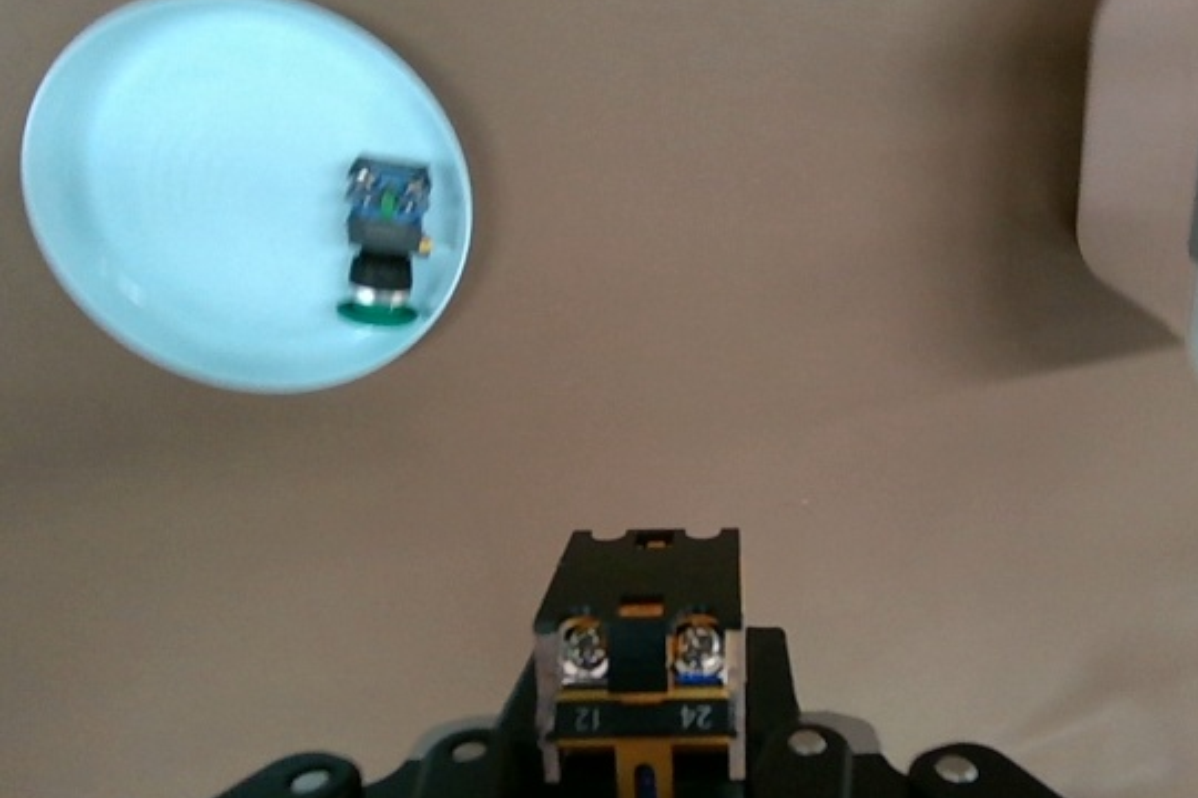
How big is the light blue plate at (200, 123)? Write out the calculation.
Actual span ≈ 18.7 cm
Opposite edges: (159, 364), (334, 15)
Span in the image = sqrt((334 - 159)^2 + (364 - 15)^2) = 390 px
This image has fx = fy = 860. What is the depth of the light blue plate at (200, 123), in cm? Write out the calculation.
Depth = focal length * actual span / span in the image = 860 * 18.7 / 390 = 41.2 cm
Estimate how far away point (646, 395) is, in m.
0.498
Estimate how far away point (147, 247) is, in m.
0.402
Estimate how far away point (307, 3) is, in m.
0.378
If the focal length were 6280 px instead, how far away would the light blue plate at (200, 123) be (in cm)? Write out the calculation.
Depth = focal length * actual span / span in the image = 6280 * 18.7 / 390 = 301.1 cm
